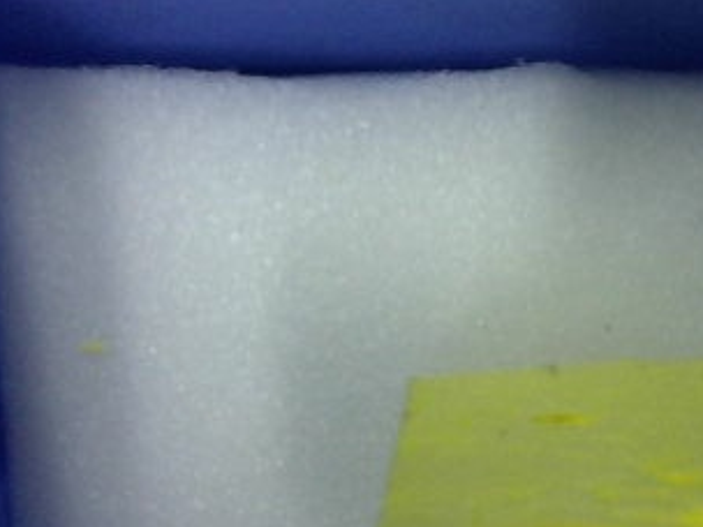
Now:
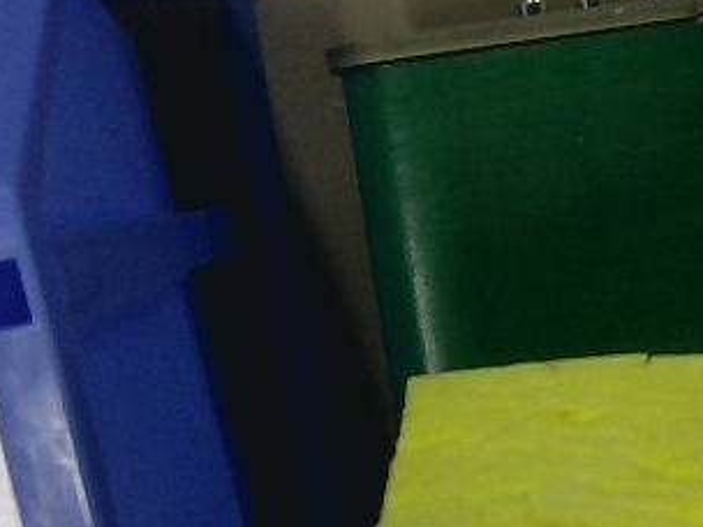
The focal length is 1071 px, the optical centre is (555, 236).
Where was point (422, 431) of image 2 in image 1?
moved
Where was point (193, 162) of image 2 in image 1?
out of view
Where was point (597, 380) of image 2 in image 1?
moved
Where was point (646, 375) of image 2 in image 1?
moved
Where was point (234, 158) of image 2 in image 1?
out of view
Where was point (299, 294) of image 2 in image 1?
out of view
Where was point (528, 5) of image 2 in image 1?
out of view
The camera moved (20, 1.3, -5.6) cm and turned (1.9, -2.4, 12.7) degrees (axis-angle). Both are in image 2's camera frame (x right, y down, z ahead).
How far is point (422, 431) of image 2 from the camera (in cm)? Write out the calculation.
In image 1: it moved, so can't triangulate
Estimated depth ~ 14.1 cm
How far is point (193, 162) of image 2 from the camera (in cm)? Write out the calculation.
In image 1: out of view, so can't triangulate
Estimated depth ~ 29.3 cm
